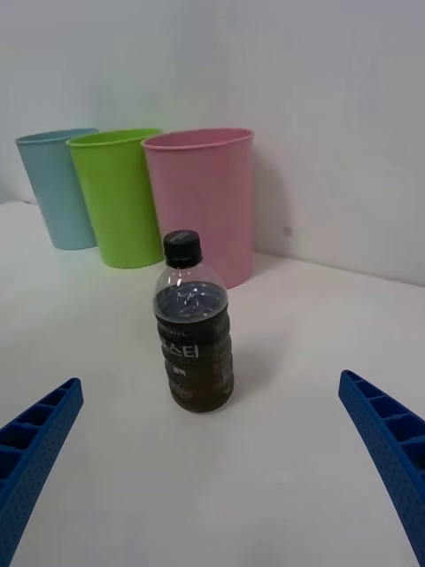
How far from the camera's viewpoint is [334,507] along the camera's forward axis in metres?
0.27

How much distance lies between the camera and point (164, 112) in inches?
24.77

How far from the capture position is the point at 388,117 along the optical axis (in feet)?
1.46

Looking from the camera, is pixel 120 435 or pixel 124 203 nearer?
pixel 120 435

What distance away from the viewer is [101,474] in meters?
0.30

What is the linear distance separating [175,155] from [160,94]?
0.25 m

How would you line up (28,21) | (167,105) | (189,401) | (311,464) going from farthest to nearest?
1. (28,21)
2. (167,105)
3. (189,401)
4. (311,464)

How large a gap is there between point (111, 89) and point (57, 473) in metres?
0.66

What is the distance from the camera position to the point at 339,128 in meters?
0.48

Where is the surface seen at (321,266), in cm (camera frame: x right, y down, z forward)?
(19.2, -3.4, 59.1)

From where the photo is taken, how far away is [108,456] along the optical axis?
318 millimetres

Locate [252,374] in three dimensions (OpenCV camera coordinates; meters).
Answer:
(0.049, 0.099, 0.392)

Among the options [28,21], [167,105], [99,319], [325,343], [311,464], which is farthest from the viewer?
[28,21]

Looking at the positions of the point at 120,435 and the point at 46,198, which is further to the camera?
the point at 46,198

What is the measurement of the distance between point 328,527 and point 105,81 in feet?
2.52

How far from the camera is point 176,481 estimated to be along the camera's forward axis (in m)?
0.29

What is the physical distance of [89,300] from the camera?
55.0cm

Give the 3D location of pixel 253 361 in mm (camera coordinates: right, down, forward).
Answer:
(52, 89, 408)

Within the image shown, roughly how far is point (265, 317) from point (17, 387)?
31.9 centimetres

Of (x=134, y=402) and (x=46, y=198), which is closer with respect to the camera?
(x=134, y=402)

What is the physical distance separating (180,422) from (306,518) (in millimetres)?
139

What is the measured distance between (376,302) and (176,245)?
34.4 cm

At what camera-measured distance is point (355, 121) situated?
468 millimetres
